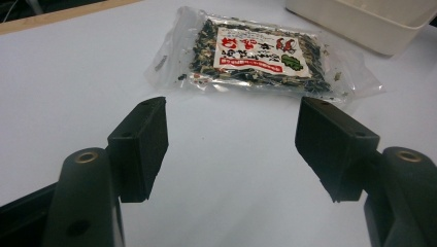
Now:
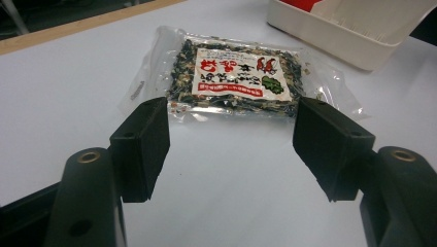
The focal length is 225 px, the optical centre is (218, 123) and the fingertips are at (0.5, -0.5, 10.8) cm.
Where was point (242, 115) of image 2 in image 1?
[263, 88]
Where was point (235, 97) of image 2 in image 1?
[256, 71]
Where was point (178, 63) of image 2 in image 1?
[200, 39]
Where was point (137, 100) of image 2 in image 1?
[160, 72]
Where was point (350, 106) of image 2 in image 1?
[370, 84]
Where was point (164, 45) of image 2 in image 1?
[186, 24]
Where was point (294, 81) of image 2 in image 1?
[313, 61]
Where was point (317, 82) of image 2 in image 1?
[336, 63]
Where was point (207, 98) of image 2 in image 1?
[228, 71]
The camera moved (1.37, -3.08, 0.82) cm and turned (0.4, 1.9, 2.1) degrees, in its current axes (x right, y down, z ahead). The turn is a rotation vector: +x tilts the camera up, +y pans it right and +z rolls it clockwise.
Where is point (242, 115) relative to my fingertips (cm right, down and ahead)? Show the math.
Same point in image 1: (263, 88)
Lens distortion: small
With the camera's turn undone = (263, 88) rotated by (-0.4, -1.9, -2.1) degrees = (254, 88)
Disparity in y = 88 − 115 = -27 px
Pixels from centre = 88 − 123 = -35 px
Depth = (focal length × move down − pixels from centre × move ahead) ÷ disparity = (225 × (-3.08) − (-35) × 0.82) ÷ (-27) = (-693 − (-28.7)) ÷ (-27) = -664.3 ÷ (-27) = 24.6 cm
Right of the camera = (x − centre x) × depth ÷ focal length = (242 − 218) × 24.6 ÷ 225 = 2.6 cm
Down from the camera = (y − centre y) × depth ÷ focal length = (115 − 123) × 24.6 ÷ 225 = -0.9 cm
Offset = (right, down, depth) − fingertips = (2.6, -0.9, 24.6) − (0.5, -0.5, 10.8) = (2.1, -0.4, 13.8) cm
Between the fingers? no
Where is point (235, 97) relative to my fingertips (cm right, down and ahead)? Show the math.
Same point in image 1: (256, 71)
Lens distortion: small
With the camera's turn undone = (256, 71) rotated by (-0.4, -1.9, -2.1) degrees = (246, 72)
Disparity in y = 72 − 97 = -25 px
Pixels from centre = 72 − 123 = -51 px
Depth = (focal length × move down − pixels from centre × move ahead) ÷ disparity = (225 × (-3.08) − (-51) × 0.82) ÷ (-25) = (-693 − (-41.82)) ÷ (-25) = -651.18 ÷ (-25) = 26.0 cm
Right of the camera = (x − centre x) × depth ÷ focal length = (235 − 218) × 26.0 ÷ 225 = 2.0 cm
Down from the camera = (y − centre y) × depth ÷ focal length = (97 − 123) × 26.0 ÷ 225 = -3.0 cm
Offset = (right, down, depth) − fingertips = (2.0, -3.0, 26.0) − (0.5, -0.5, 10.8) = (1.5, -2.5, 15.2) cm
Between the fingers? no
